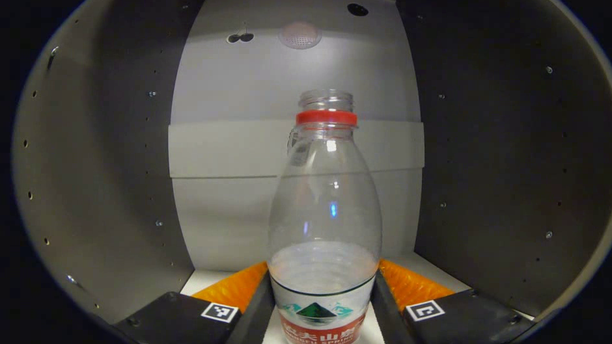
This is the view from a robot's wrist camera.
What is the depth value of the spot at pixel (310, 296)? ~84 mm
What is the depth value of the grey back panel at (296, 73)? ~237 mm
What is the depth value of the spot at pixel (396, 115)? ~251 mm
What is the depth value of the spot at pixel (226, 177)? ~237 mm
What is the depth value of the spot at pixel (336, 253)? ~86 mm
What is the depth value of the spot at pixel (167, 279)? ~179 mm
